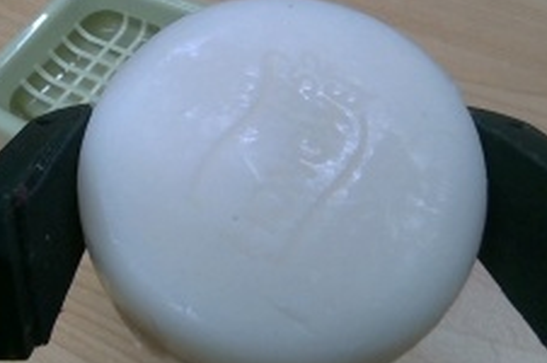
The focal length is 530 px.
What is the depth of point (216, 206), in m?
0.075
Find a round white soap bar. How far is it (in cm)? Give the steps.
Position in the image: (284, 175)
Edges: (81, 194), (485, 194)
Apparent span = 485 − 81 = 404 px
Real span ≈ 6.1 cm
Distance = focal length × real span ÷ apparent span = 530 × 6.1 ÷ 404 = 8.0 cm
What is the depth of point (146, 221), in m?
0.076
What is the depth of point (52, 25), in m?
0.219
